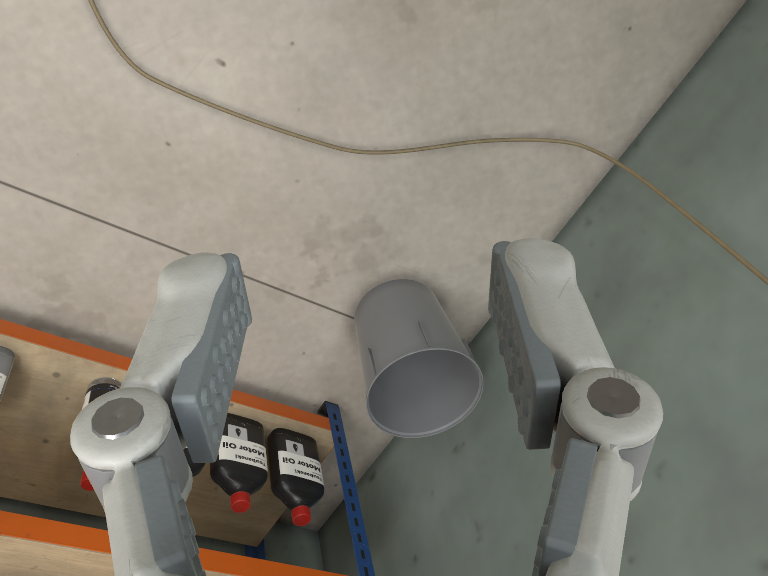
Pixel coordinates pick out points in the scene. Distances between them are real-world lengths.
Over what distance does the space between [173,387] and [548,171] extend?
144.0cm

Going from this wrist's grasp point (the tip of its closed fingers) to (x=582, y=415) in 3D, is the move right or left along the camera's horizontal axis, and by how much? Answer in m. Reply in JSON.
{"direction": "right", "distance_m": 0.028}

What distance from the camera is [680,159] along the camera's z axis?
1337 millimetres

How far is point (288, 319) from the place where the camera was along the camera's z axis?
5.084ft

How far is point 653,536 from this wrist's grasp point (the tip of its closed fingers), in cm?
114.4

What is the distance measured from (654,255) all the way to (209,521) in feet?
3.973

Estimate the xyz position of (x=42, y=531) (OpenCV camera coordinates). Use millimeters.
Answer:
(-514, 366, 1052)

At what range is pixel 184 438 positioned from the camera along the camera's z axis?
0.102 meters

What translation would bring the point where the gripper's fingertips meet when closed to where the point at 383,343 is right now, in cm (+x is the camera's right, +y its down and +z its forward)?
(0.2, 10.6, 126.4)

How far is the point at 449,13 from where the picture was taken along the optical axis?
1238 millimetres

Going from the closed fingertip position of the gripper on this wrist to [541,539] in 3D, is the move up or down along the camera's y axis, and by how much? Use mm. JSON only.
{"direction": "down", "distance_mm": 25}

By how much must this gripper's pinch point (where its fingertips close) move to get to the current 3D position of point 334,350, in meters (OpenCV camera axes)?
(-0.113, 0.142, 1.508)

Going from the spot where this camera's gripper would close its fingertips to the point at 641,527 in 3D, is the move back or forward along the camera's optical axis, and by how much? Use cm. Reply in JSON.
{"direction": "forward", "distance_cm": 101.0}

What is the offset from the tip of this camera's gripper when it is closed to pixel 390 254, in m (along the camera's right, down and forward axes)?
(0.017, -0.076, 1.386)

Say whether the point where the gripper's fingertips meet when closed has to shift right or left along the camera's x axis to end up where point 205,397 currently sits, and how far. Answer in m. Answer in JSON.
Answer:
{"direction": "left", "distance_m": 0.022}

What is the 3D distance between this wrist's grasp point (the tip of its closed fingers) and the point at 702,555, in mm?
1096

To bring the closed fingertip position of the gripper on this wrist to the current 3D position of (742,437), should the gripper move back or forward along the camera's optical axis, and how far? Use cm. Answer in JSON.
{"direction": "forward", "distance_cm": 92.1}

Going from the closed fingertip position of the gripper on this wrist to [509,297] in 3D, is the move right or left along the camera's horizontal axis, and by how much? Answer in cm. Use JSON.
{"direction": "right", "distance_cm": 2.3}

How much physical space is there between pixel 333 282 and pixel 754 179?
2.714 feet

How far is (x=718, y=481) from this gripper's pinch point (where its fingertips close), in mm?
1095
